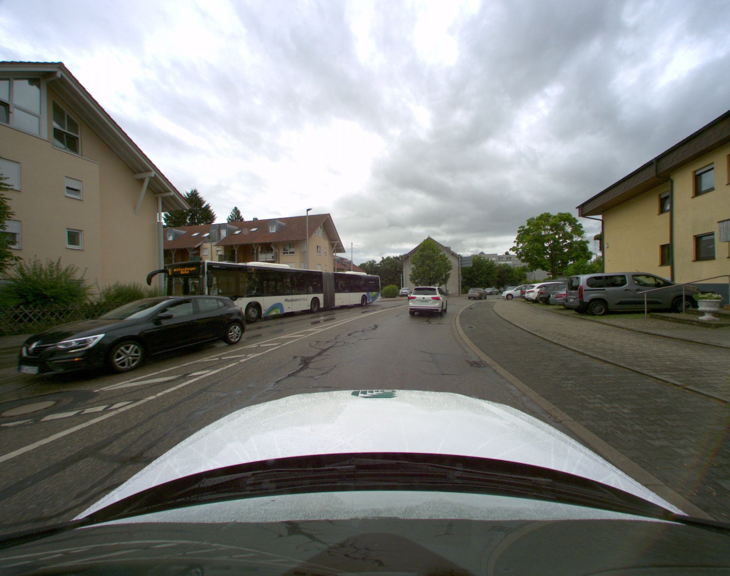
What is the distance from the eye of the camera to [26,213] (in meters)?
13.2

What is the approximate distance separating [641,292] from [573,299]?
2.67 metres

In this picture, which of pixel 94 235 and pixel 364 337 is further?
pixel 94 235

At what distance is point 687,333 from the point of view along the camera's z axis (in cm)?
704

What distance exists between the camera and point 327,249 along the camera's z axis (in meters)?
44.9

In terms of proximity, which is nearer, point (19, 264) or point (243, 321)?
point (243, 321)

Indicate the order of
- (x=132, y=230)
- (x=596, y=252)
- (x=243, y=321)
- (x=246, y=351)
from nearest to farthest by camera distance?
(x=246, y=351) → (x=243, y=321) → (x=132, y=230) → (x=596, y=252)

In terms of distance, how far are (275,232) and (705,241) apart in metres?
40.4

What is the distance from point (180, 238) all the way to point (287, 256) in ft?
69.7

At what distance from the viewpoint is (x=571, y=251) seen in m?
31.7

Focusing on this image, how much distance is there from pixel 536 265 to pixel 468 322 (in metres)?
29.9

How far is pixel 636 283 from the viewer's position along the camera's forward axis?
11.4m

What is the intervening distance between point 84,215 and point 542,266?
41749 mm

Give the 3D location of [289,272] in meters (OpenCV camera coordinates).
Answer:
(-4.61, -0.75, 15.53)

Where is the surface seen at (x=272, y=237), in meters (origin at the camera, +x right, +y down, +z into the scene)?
(-13.87, -6.91, 38.81)

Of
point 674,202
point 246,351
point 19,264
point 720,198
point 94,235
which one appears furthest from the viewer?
point 94,235

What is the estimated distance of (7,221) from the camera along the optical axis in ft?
32.0

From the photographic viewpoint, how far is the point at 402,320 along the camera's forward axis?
13.0 metres

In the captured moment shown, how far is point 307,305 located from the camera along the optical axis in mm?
16963

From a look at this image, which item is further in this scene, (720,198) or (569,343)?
(720,198)

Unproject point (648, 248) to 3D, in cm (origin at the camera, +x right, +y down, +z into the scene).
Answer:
(1633, -221, 1602)

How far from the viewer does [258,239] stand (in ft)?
128

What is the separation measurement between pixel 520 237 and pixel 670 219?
23.5 metres
